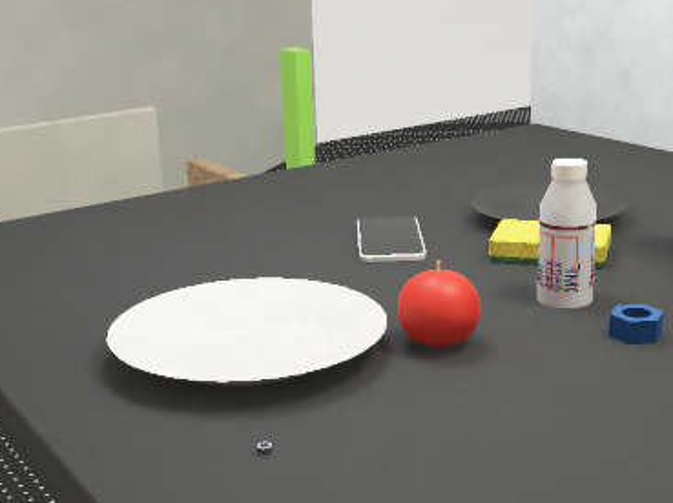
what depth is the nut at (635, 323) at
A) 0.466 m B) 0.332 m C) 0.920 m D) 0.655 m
C)
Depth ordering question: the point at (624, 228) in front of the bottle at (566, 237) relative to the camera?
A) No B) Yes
A)
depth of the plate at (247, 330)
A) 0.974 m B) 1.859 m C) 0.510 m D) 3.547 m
A)
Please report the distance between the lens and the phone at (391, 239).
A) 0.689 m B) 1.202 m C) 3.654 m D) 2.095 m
B)
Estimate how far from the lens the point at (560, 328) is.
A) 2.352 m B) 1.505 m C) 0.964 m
C)
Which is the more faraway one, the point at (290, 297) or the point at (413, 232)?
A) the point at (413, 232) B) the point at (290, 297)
A)
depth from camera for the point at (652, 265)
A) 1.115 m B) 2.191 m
A)
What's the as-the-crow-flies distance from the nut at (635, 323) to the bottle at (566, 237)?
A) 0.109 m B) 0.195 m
A)
